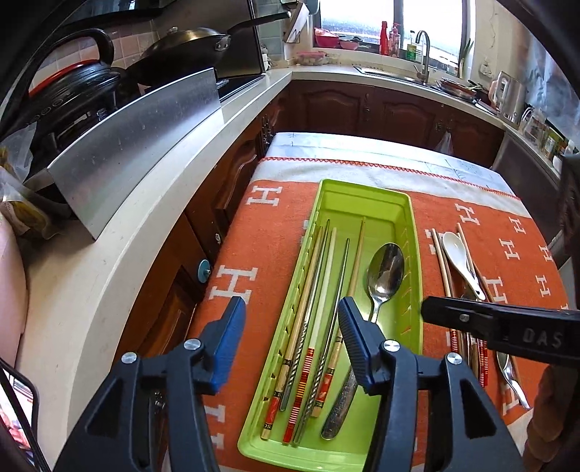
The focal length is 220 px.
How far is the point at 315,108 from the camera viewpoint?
2.723ft

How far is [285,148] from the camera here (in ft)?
1.41

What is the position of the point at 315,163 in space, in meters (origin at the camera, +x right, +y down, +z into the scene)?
(0.049, -0.150, 0.380)

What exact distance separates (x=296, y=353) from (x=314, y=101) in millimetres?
950

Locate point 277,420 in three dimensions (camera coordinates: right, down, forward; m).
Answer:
(-0.009, 0.145, 0.145)

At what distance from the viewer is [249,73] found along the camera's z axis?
669mm

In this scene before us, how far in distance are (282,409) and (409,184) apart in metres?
0.38

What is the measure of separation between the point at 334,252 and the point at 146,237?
0.20 meters

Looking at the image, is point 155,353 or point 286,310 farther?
point 155,353

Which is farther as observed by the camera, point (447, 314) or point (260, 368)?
point (260, 368)

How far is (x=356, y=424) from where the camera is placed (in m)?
0.14

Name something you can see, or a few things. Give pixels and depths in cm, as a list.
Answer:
- green utensil tray [366,192]: 26.9 cm
- white counter [145,203]: 18.2 cm
- sink [406,72]: 92.5 cm
- metal spoon [385,270]: 21.1 cm
- orange cloth [253,254]: 25.9 cm
- white ceramic spoon [460,260]: 23.0 cm

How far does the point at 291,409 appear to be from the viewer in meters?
0.15

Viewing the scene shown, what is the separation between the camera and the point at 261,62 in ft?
2.07

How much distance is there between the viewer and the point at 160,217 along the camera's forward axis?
0.19 m

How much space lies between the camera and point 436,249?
0.25m

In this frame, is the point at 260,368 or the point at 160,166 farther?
the point at 160,166

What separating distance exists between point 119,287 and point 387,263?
24.8 centimetres
